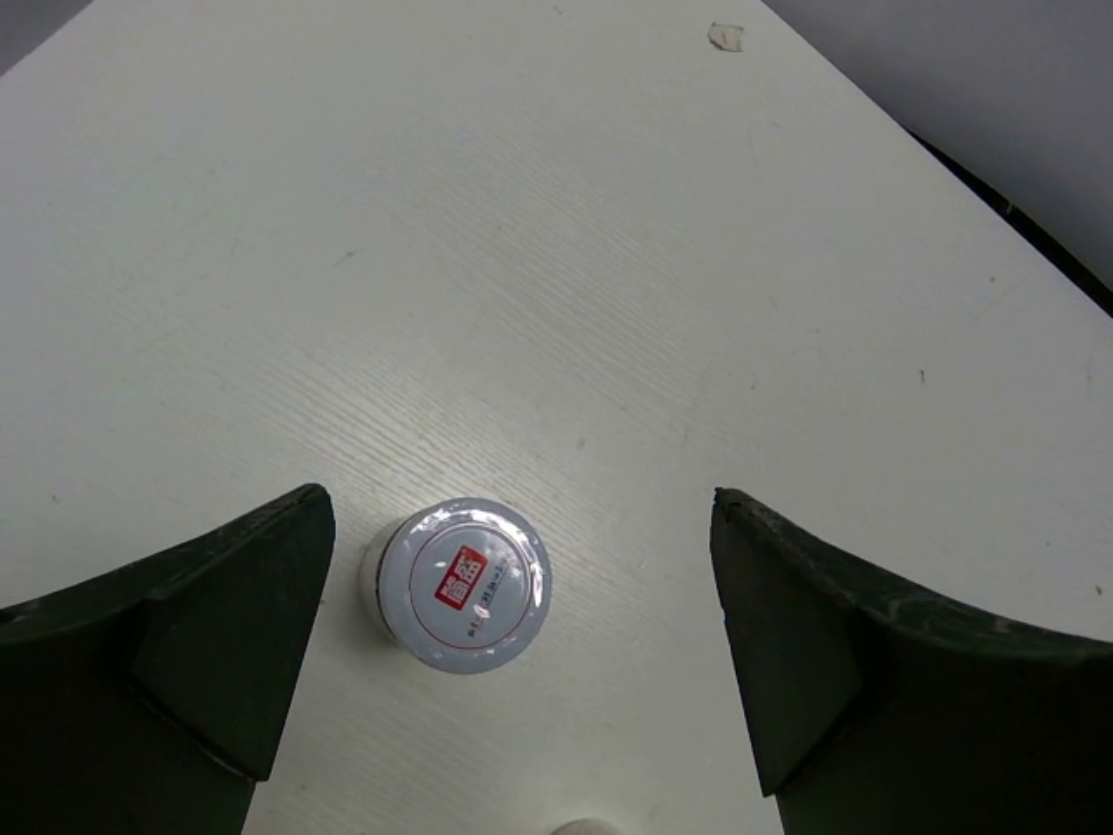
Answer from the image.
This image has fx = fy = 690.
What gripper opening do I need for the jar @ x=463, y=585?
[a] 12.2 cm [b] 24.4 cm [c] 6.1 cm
c
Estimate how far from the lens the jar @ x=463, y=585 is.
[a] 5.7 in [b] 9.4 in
b
